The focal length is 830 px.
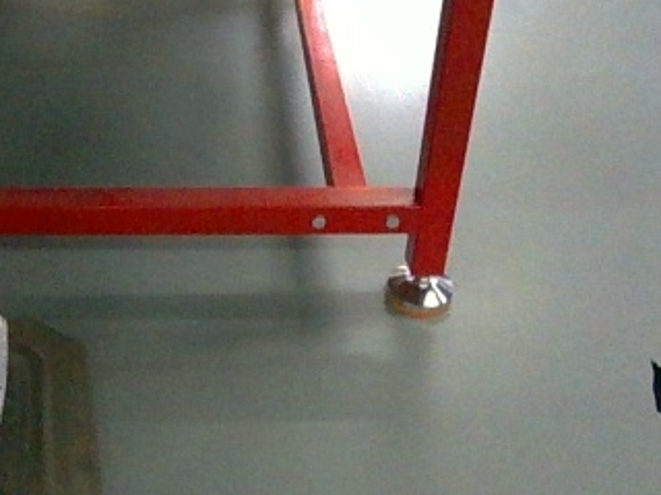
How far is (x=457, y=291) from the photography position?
1.031 meters

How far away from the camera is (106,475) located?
0.773 meters

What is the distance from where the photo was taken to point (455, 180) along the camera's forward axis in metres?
0.899

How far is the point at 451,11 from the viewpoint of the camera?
2.543 feet

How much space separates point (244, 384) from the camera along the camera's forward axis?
885 millimetres

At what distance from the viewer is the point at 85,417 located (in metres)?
0.799

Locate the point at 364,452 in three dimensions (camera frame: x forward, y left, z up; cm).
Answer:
(82.8, -3.0, -19.7)

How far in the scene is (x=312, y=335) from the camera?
3.125 ft

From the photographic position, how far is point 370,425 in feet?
2.807

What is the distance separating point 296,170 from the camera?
48.22 inches
